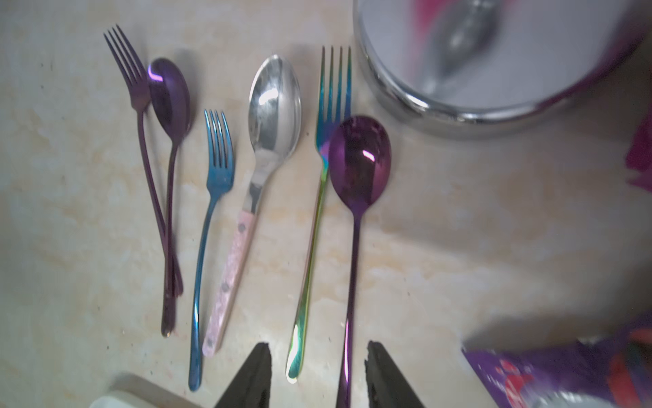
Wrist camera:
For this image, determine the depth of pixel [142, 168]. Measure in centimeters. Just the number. 20.2
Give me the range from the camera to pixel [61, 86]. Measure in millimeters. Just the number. 228
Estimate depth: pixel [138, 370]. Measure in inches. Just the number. 8.3
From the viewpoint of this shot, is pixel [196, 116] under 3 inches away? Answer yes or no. no
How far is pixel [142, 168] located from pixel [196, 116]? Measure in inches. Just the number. 2.6
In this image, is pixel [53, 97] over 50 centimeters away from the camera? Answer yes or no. no
